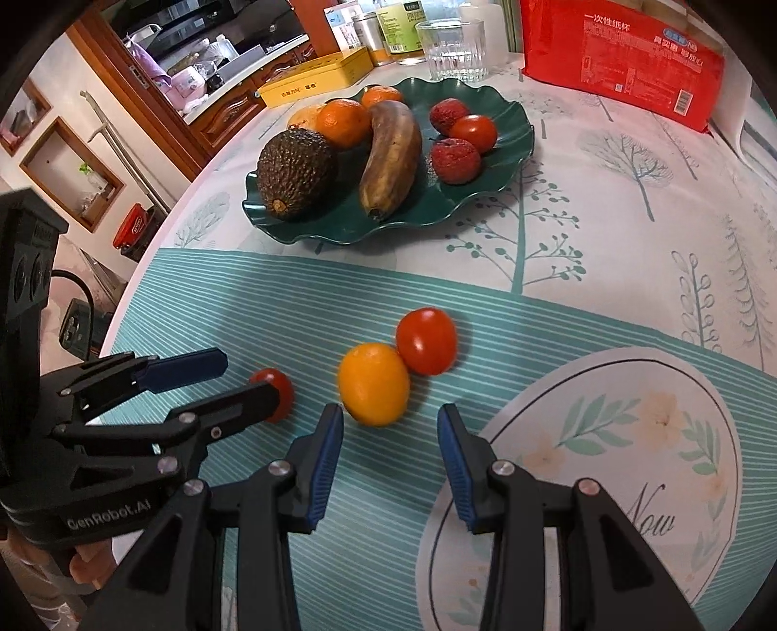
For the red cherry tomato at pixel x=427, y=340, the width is 2.6 cm.
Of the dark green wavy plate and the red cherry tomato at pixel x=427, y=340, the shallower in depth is the red cherry tomato.
